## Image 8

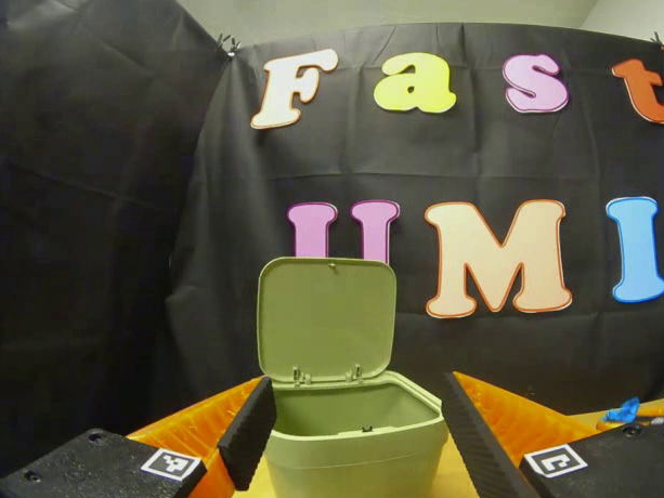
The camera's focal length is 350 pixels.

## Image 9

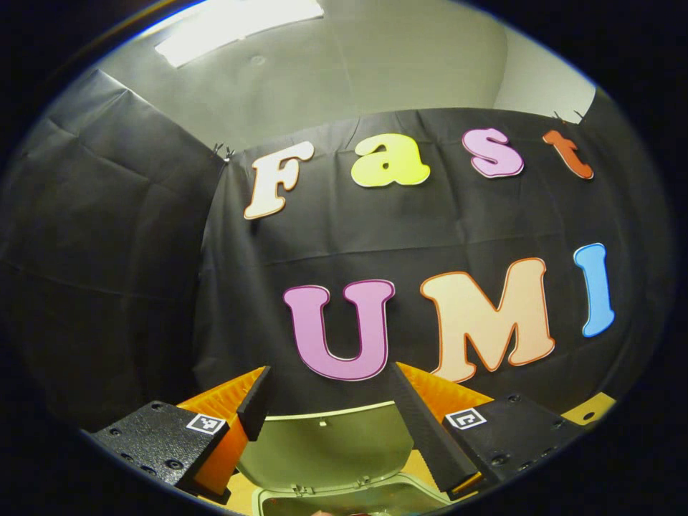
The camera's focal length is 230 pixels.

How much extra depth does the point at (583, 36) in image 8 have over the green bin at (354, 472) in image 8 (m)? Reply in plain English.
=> 0.39 m farther.
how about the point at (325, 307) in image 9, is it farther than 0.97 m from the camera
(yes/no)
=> No
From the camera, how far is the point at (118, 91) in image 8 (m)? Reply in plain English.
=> I'd say 0.63 m.
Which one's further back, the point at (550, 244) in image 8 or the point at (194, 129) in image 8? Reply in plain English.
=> I'd go with the point at (194, 129) in image 8.
